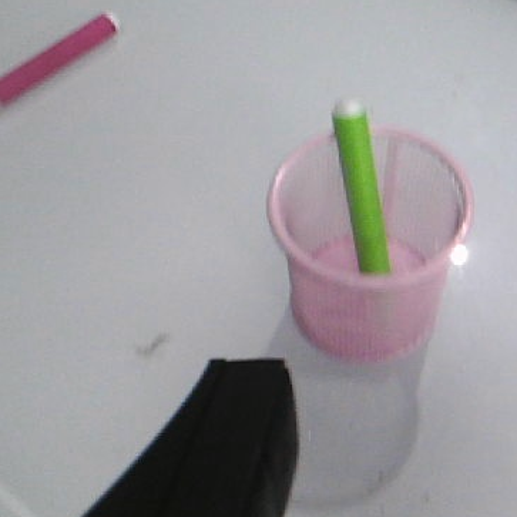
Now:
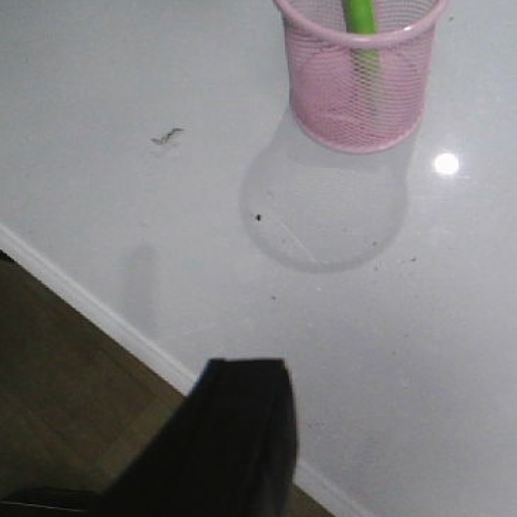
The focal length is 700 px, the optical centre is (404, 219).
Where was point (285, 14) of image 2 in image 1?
[289, 253]
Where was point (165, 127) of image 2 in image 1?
[152, 335]
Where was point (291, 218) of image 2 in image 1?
hidden
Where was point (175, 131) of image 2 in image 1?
[162, 340]
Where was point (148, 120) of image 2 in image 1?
[133, 333]
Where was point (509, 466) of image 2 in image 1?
out of view
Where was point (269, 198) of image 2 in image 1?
hidden
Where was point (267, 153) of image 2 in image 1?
hidden
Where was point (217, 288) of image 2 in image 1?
out of view
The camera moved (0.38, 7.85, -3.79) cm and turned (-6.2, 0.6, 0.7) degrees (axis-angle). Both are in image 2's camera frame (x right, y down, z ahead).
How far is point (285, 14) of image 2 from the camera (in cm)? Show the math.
Match in image 1: (289, 253)
Lens distortion: small
Without the rotation = (289, 253) rotated by (6.2, -0.6, -0.7) degrees = (281, 179)
Disparity in y = 179 - 14 = 165 px
Pixels from centre = 179 - 219 = -40 px
Depth = (focal length * move down - pixels from centre * move ahead) / disparity = (700 * 7.85 - (-40) * (-3.79)) / 165 = (5495 - 151.6) / 165 = 5343.4 / 165 = 32.4 cm
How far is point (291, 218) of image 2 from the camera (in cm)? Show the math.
Match in image 1: hidden, so can't triangulate
Depth ≈ 38.5 cm
